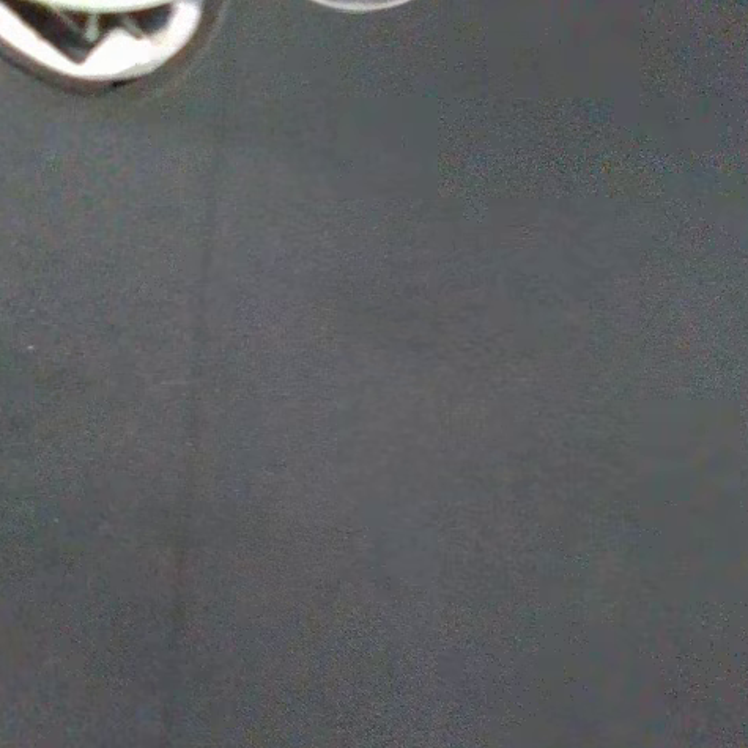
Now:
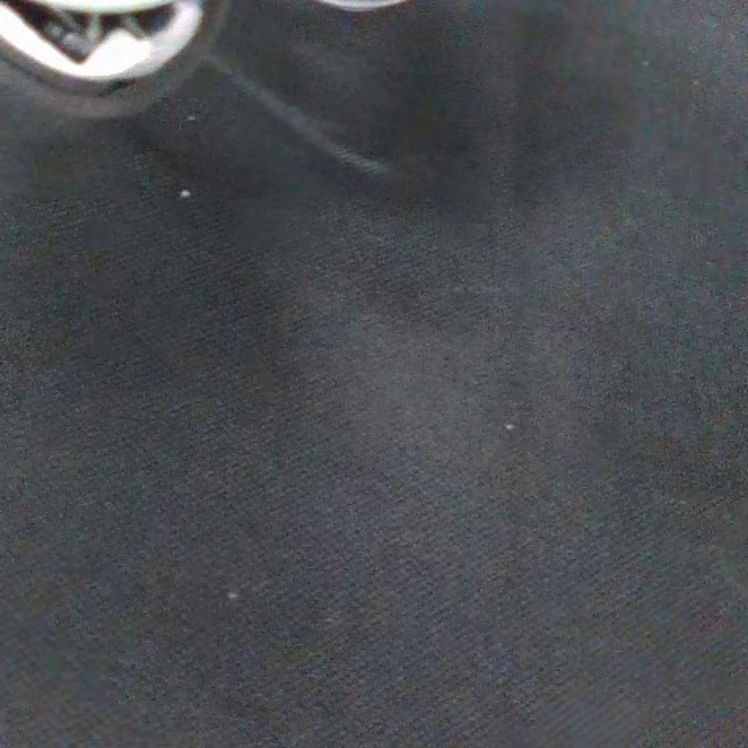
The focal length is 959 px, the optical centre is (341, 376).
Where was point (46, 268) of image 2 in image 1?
out of view
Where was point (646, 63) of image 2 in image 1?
[272, 262]
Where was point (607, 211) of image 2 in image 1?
[245, 339]
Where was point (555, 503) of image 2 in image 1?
[210, 475]
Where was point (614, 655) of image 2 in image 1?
[234, 537]
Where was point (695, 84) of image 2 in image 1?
[297, 271]
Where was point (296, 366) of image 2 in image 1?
[87, 422]
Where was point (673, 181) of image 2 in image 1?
[281, 322]
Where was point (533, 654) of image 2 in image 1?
[196, 538]
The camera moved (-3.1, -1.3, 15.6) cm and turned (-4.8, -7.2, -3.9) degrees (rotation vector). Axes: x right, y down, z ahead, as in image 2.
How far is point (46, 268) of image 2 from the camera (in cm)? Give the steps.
Same point in image 1: out of view, so can't triangulate
Depth: about 12.3 cm
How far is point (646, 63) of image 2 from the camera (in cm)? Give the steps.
Same point in image 1: (272, 262)
Lens distortion: small
Corrected for the turn = (272, 262) rotated by (4.8, 7.2, 3.9) degrees = (403, 179)
Shift in x = 403 - 646 = -243 px
Pixels from centre = 403 - 341 = 62 px
Depth = (focal length * move right - pixels from centre * move ahead) / shift = (959 * (-3.1) - 62 * 15.6) / (-243) = (-2972.9 - 967.2) / (-243) = -3940.1 / (-243) = 16.2 cm
